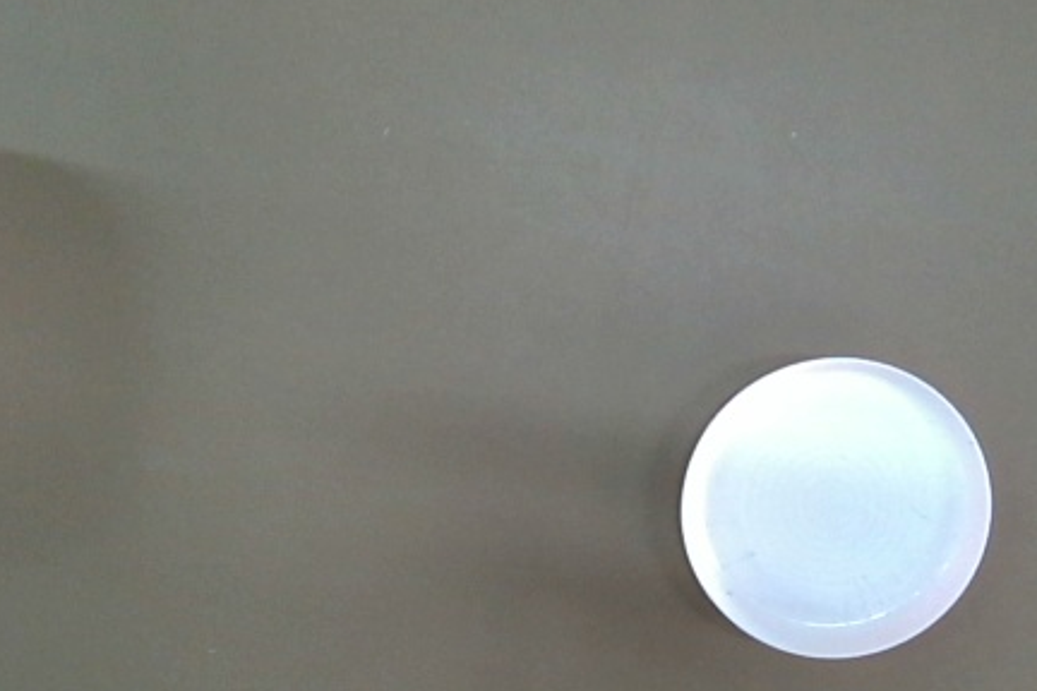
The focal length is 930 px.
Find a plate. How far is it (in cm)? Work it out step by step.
Location: (838, 483)
Endpoints: (682, 507), (990, 507)
Size in the image = 990 - 682 = 308 px
Real size ~ 18.6 cm
Depth = focal length * real size / size in the image = 930 * 18.6 / 308 = 56.2 cm
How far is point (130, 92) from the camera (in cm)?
54.9
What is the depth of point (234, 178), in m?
0.555
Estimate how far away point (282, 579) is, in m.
0.593
